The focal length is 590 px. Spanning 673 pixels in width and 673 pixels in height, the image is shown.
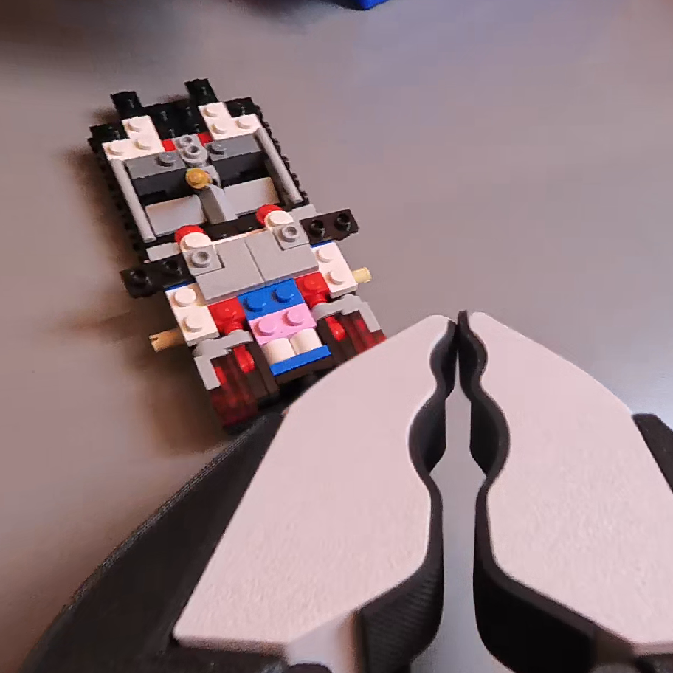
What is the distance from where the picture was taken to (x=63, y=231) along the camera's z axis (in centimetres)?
20.6

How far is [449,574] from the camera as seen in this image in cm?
15.4

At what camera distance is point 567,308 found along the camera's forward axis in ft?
0.644

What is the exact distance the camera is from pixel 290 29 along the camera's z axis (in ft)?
0.849

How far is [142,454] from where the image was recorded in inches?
6.72

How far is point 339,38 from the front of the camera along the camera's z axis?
0.259m

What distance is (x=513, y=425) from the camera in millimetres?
89
